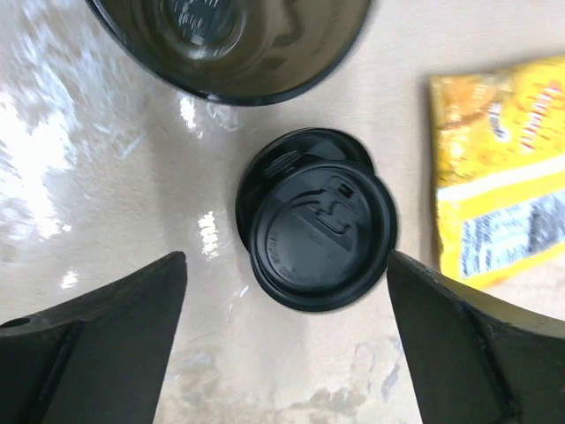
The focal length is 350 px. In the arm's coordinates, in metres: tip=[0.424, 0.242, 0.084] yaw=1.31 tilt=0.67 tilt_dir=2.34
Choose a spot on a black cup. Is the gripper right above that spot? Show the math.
Black cup: at (232, 52)
Where the gripper would land: (254, 224)
Error right in the picture ≈ -0.002 m
Error up in the picture ≈ 0.089 m
Picture right, in the arm's axes = (cos(yaw), sin(yaw)) = (cos(1.31), sin(1.31)) = (0.258, 0.966)
Picture up, in the arm's axes = (-sin(yaw), cos(yaw)) = (-0.966, 0.258)
Move = error right · picture right + error up · picture up = -0.002 · (0.258, 0.966) + 0.089 · (-0.966, 0.258) = (-0.086, 0.021) m
Target = tip + move = (0.424, 0.242) + (-0.086, 0.021) = (0.338, 0.263) m
Length of the move = √((-0.086)² + 0.021²) = 0.089 m
Lined up (within 0.02 m)? 0.089 ≥ 0.02, so no
